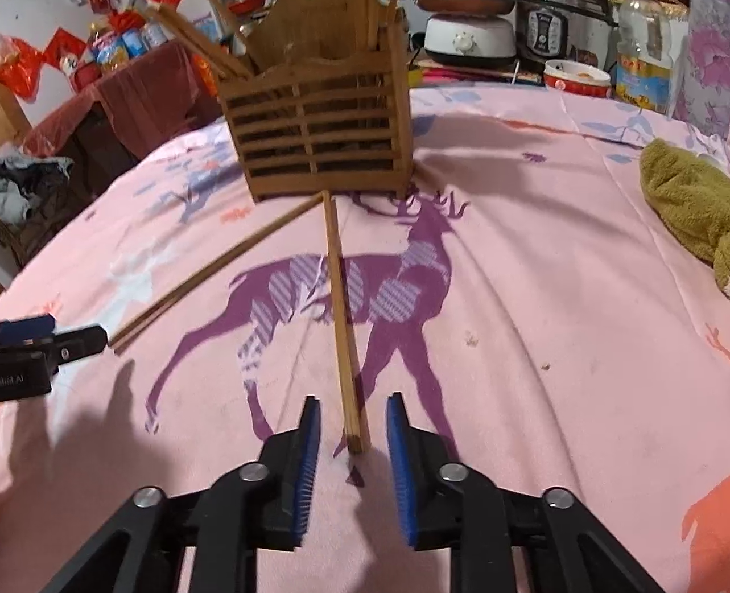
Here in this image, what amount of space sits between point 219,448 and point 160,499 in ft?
0.288

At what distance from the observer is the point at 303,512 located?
0.070 meters

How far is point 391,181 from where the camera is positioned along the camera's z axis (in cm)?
26.3

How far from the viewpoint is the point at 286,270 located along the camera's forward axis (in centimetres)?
22.1

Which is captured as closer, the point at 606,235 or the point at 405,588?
the point at 405,588

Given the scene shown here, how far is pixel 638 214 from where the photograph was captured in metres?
0.214

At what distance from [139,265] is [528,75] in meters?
0.849

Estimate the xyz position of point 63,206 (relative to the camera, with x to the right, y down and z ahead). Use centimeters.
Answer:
(-170.9, -55.1, 139.7)

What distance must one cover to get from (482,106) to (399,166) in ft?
0.820

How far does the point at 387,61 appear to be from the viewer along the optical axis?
0.650 ft

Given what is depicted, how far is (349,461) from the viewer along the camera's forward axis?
12.9cm

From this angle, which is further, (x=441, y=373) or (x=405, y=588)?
(x=441, y=373)

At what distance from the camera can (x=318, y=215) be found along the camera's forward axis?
263 millimetres

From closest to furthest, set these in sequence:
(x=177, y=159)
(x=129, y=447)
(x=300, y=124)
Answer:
(x=129, y=447) → (x=300, y=124) → (x=177, y=159)

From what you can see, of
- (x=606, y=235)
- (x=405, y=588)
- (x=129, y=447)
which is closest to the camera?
(x=405, y=588)

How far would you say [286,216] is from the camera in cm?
26.7

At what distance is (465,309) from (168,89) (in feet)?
6.831

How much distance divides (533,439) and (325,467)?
8.5 centimetres

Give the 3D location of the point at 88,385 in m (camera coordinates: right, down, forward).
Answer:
(-0.184, 0.057, 0.174)

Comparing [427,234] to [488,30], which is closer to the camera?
[427,234]

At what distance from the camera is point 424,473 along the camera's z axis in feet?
0.259

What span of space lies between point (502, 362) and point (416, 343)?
0.042m

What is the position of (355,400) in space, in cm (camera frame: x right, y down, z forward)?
(-0.4, 4.5, 14.9)
